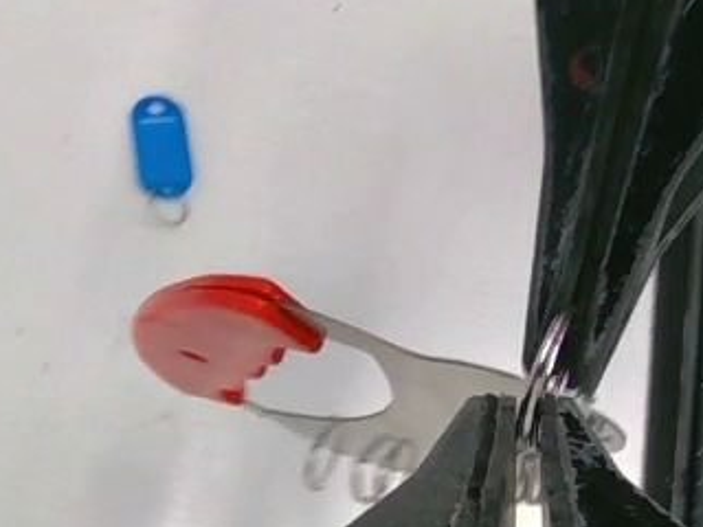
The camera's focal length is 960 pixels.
sensor-to-point at (102, 359) distance: 40 cm.
the point at (60, 312) z distance from camera: 40 cm.
range to the point at (559, 359): 15 cm.
camera range to the point at (532, 200): 47 cm.
